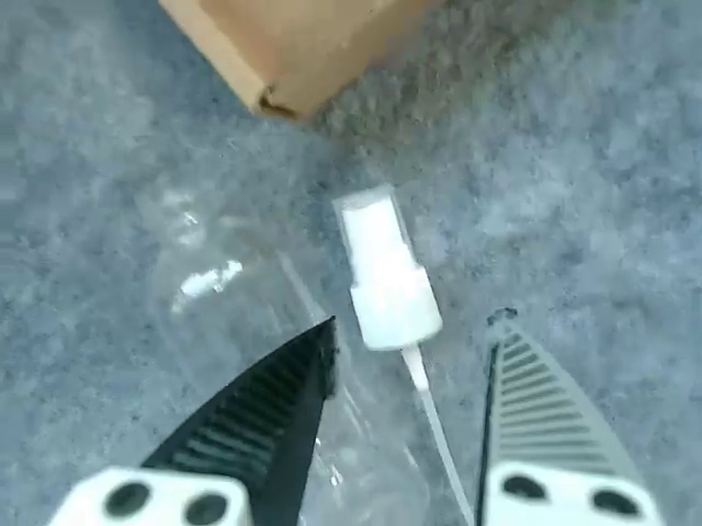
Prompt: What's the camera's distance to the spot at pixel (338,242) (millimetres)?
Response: Measured from the camera, the spot at pixel (338,242) is 148 millimeters away.

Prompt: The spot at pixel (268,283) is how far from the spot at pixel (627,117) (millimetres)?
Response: The spot at pixel (627,117) and the spot at pixel (268,283) are 110 millimeters apart.

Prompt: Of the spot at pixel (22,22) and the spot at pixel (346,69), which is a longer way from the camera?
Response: Of the spot at pixel (22,22) and the spot at pixel (346,69), the more remote from the camera is the spot at pixel (22,22).

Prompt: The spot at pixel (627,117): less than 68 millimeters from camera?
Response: No

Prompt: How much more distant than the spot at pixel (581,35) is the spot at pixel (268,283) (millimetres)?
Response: The distance from the camera to the spot at pixel (268,283) exceeds that to the spot at pixel (581,35) by 26 millimeters.

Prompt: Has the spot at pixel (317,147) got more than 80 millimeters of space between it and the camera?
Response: Yes

